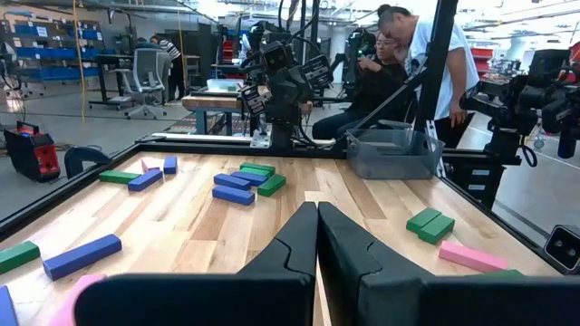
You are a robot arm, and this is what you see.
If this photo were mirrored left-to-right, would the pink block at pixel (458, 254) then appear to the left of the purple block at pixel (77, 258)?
Yes
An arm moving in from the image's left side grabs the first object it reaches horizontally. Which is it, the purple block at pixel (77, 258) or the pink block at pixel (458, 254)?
The purple block
